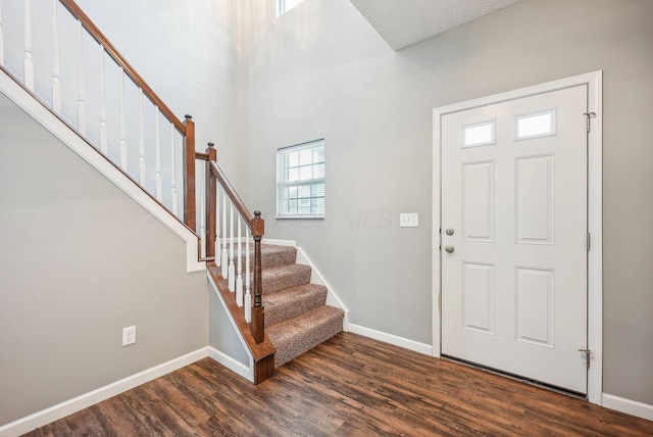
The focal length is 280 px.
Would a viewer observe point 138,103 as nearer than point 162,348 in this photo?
No

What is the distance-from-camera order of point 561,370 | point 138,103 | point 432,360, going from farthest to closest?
point 138,103
point 432,360
point 561,370

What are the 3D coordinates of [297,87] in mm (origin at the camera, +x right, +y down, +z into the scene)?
(-345, -1556, 3324)

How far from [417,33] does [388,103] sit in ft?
1.87

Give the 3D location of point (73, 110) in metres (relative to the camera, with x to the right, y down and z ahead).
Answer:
(-2.45, -1.04, 2.71)

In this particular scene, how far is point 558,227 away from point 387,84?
178 centimetres

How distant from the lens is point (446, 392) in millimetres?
1863

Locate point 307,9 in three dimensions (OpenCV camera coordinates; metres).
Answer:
(-0.22, -2.38, 3.20)

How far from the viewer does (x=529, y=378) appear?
1.96 m

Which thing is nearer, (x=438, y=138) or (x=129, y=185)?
(x=129, y=185)

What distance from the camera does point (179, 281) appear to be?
7.20 ft

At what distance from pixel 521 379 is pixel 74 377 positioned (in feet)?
9.66

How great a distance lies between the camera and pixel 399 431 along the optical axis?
60.1 inches

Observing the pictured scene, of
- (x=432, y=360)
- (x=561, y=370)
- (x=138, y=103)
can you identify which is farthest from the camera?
(x=138, y=103)

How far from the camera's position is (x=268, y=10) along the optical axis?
366 cm

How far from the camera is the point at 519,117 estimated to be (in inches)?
78.1

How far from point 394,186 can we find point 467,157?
640 mm

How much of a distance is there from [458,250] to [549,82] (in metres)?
1.30

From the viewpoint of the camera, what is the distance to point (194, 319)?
229cm

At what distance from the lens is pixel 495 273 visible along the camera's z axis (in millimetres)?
2104

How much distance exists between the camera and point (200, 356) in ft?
7.62

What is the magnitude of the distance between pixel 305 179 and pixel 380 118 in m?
1.16

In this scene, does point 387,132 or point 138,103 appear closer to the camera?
point 387,132
